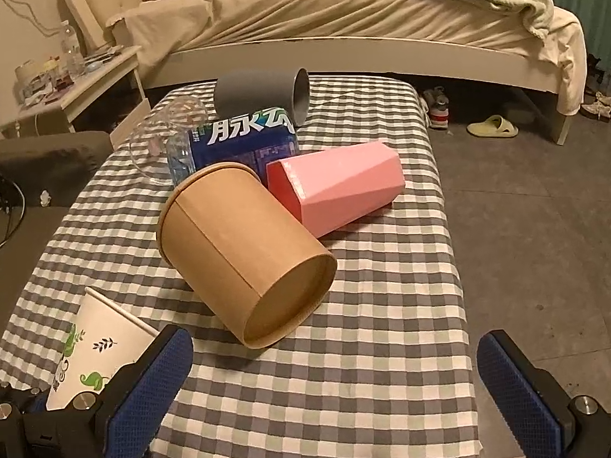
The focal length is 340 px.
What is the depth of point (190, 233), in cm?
18.0
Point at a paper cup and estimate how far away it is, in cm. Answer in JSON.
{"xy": [106, 337], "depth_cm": 14.6}
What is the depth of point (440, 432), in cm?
16.7
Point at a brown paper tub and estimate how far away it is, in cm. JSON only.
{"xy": [254, 265], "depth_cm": 16.7}
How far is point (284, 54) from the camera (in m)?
1.114
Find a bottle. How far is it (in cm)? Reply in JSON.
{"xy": [73, 59], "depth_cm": 74.6}
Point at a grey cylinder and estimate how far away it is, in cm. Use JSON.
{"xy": [242, 92], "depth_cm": 34.8}
